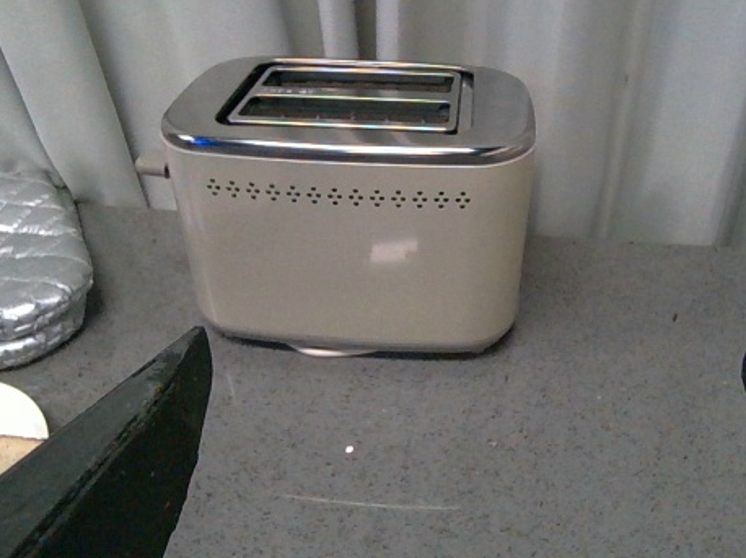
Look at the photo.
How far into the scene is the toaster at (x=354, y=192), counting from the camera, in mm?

409 mm

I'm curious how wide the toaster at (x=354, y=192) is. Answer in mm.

235 mm

